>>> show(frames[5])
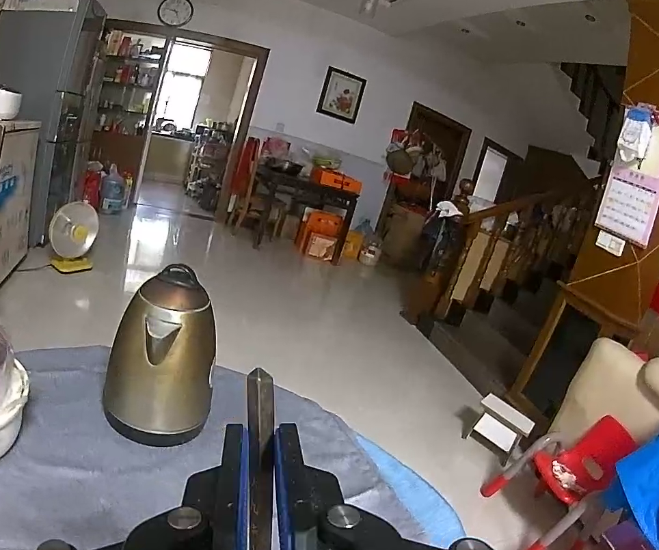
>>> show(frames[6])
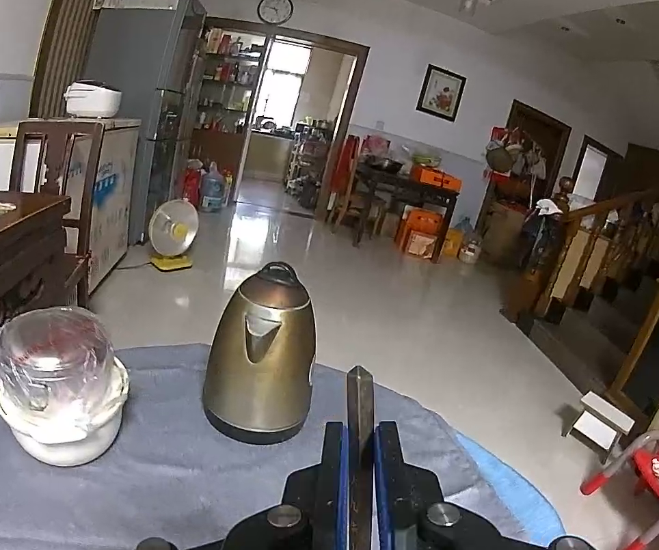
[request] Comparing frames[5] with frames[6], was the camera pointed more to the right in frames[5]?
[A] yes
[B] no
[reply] [A]
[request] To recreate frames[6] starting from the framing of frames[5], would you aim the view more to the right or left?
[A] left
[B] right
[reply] [A]
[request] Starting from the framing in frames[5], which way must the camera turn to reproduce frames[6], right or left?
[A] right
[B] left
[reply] [B]
